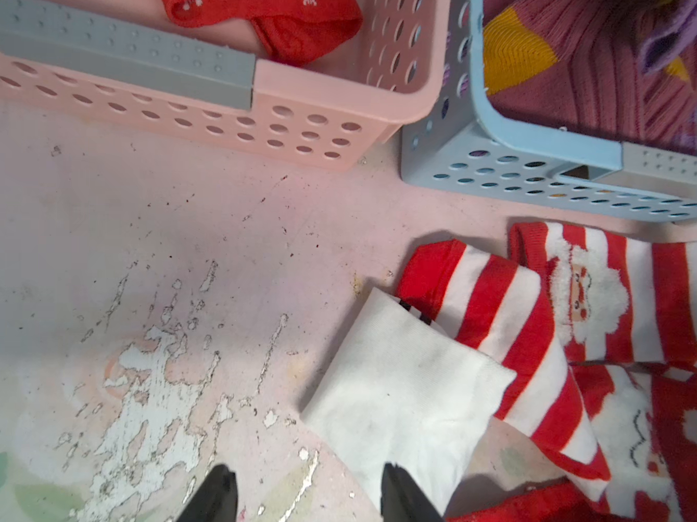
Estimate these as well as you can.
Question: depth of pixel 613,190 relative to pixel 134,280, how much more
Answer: 3.0 centimetres.

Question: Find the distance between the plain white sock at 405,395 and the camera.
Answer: I'd say 17.8 centimetres.

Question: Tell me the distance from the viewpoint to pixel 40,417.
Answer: Maybe 14.7 centimetres.

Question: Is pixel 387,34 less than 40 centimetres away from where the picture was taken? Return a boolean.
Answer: true

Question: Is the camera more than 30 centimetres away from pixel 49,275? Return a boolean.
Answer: false

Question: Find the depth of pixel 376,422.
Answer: Estimated at 17.3 centimetres.

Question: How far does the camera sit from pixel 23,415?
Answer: Estimated at 14.5 centimetres.

